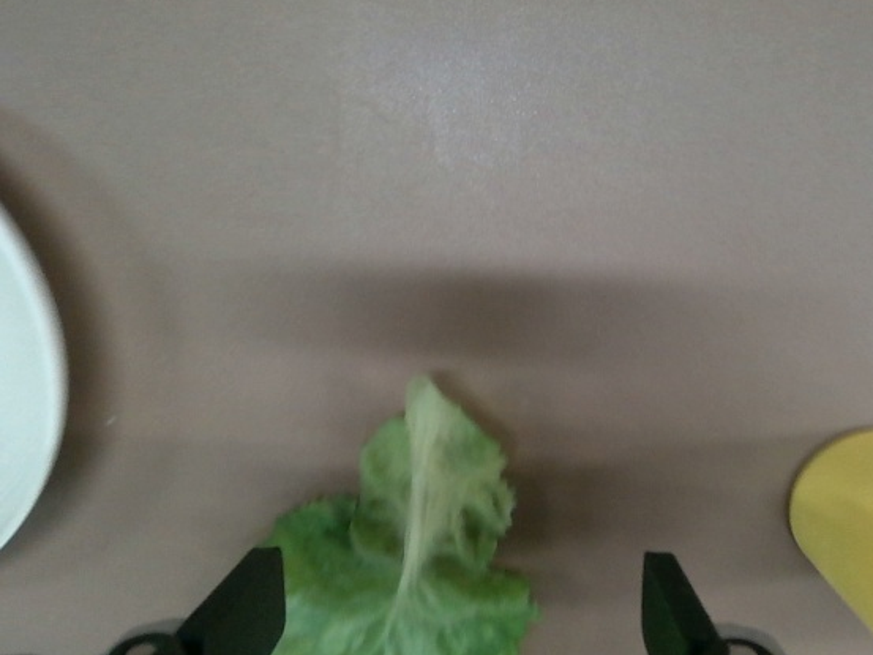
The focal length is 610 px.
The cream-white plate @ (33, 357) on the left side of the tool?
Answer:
Yes
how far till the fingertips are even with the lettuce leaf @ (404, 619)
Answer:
2.5 inches
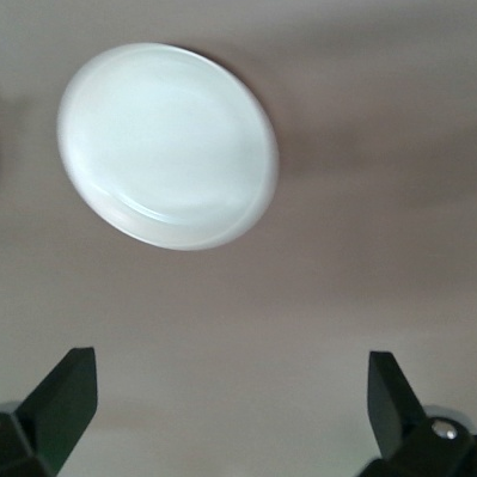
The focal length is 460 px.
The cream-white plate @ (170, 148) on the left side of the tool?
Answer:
Yes
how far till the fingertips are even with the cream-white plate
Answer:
11.4 inches
